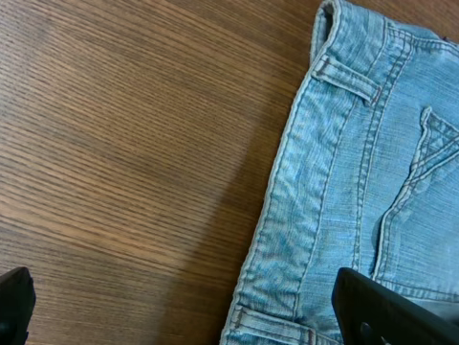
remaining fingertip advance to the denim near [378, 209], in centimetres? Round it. Roughly 11 centimetres ahead of the tips.
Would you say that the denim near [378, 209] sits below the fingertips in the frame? No.
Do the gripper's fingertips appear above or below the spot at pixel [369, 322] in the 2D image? In the 2D image, the gripper's fingertips are above the spot at pixel [369, 322].
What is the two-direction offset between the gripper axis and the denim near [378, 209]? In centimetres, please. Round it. Move the gripper 13 centimetres right and 4 centimetres down.
